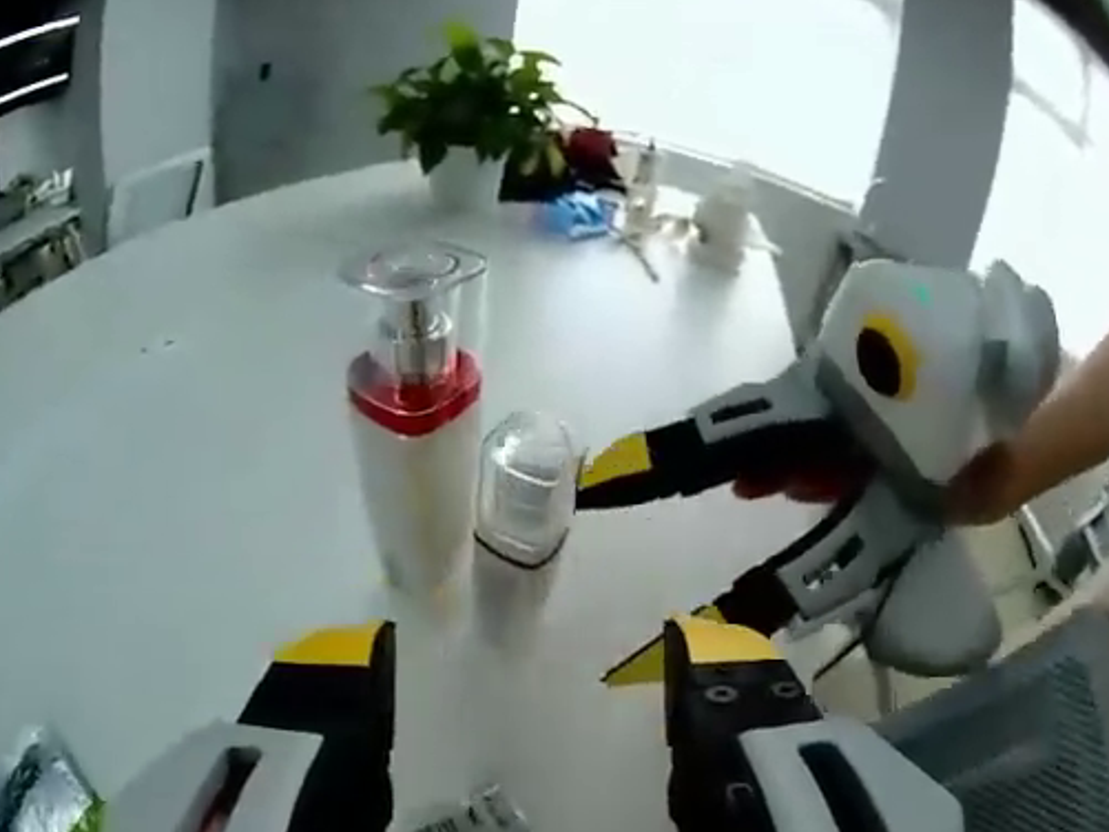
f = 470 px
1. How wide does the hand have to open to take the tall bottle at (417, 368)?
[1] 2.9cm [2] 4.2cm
2
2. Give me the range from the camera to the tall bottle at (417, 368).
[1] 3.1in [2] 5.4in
2
